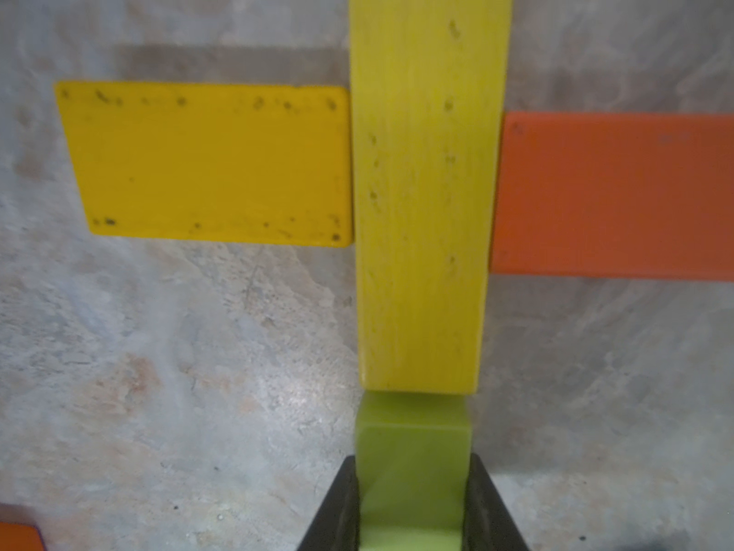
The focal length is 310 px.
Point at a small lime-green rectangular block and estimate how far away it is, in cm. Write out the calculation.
Pixel: (413, 444)
Opposite edges: (356, 470), (468, 470)
Span in pixels = 468 - 356 = 112 px
True span ≈ 2.8 cm
Depth = focal length · true span / span in pixels = 310 · 2.8 / 112 = 7.8 cm
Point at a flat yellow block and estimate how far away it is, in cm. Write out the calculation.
Pixel: (211, 165)
Opposite edges: (71, 161), (350, 167)
Span in pixels = √((350 - 71)² + (167 - 161)²) = 279 px
True span ≈ 6.1 cm
Depth = focal length · true span / span in pixels = 310 · 6.1 / 279 = 6.8 cm
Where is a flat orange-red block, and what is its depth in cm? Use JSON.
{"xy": [648, 195], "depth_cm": 6.1}
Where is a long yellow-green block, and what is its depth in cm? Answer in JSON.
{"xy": [422, 191], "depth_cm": 6.3}
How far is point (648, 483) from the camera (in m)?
0.10
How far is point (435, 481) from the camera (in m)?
0.08
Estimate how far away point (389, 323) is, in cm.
7.1
